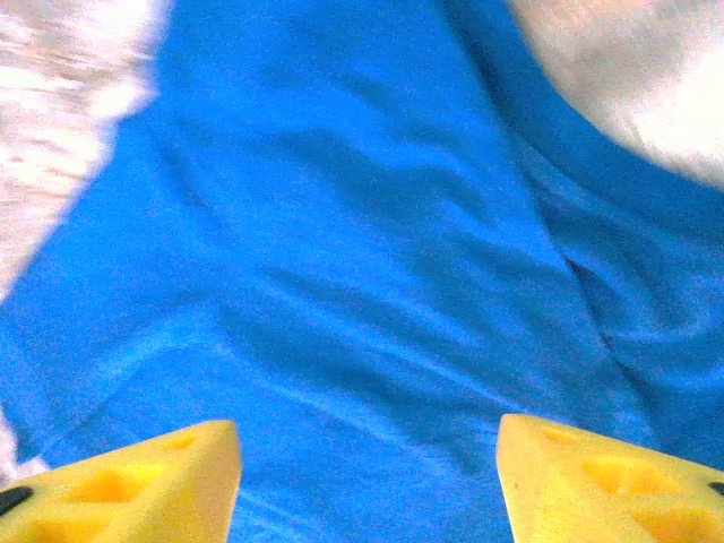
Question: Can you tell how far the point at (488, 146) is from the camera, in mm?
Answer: 155

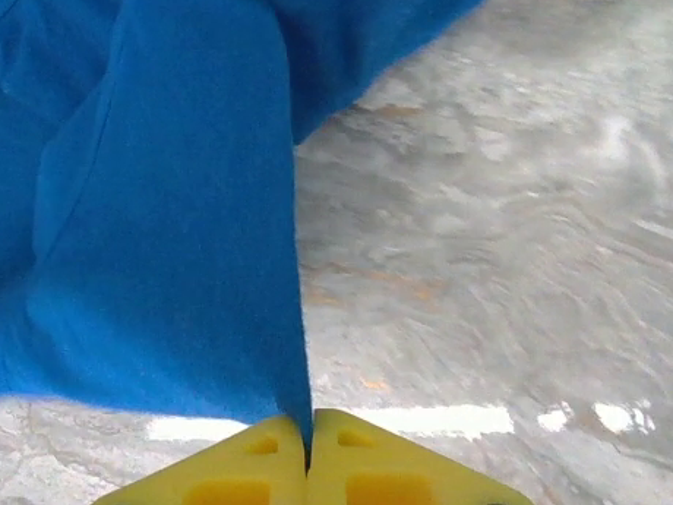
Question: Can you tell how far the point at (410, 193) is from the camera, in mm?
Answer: 249

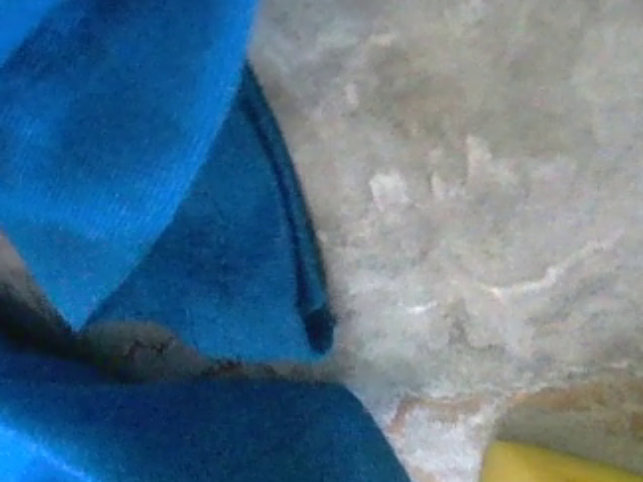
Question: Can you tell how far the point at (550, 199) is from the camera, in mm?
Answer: 71

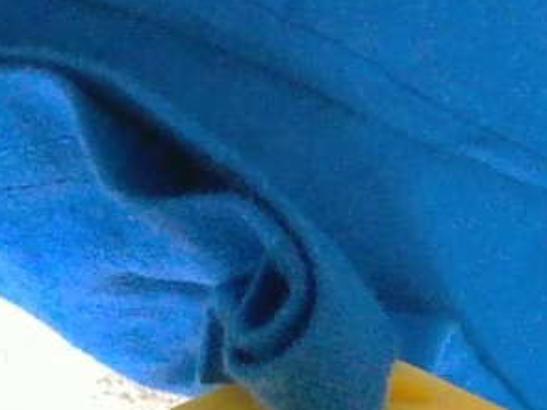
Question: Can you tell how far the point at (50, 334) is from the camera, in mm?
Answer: 180

